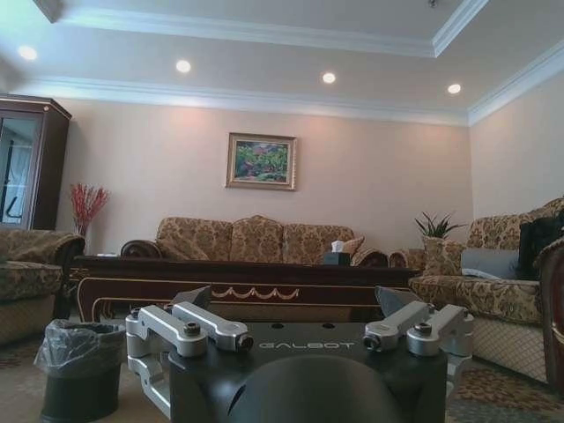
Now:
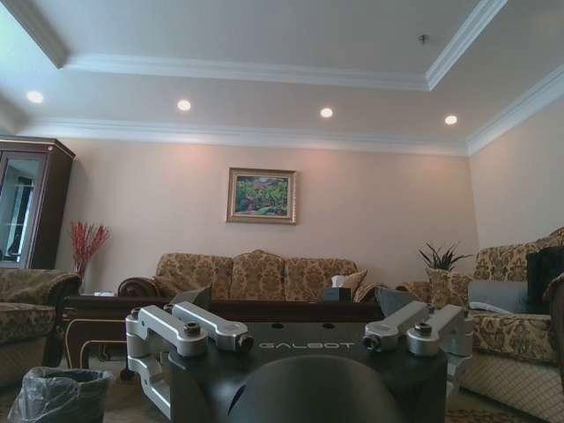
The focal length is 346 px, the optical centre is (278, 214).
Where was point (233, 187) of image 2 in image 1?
[232, 152]
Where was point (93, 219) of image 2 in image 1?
[93, 182]
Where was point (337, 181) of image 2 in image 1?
[336, 149]
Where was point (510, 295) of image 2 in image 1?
[502, 262]
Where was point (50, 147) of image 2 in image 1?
[46, 107]
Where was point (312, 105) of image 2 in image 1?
[314, 69]
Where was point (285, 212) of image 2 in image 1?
[284, 179]
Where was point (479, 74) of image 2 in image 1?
[487, 41]
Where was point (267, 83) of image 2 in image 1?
[270, 45]
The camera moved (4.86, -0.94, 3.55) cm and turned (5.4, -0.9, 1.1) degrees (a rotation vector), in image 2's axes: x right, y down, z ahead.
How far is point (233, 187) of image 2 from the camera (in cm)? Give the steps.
In image 1: (232, 152)
Lens distortion: small
With the camera's turn undone = (232, 152) rotated by (-5.4, 0.9, -1.1) degrees = (237, 186)
Shift in x = 237 − 233 = 4 px, too small to triangulate
Depth by eye ≈ 398.2 cm
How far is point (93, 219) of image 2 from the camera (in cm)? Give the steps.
In image 1: (93, 182)
Lens distortion: small
With the camera's turn undone = (93, 182) rotated by (-5.4, 0.9, -1.1) degrees = (100, 218)
Shift in x = 100 − 93 = 7 px, too small to triangulate
Depth by eye ≈ 378.2 cm
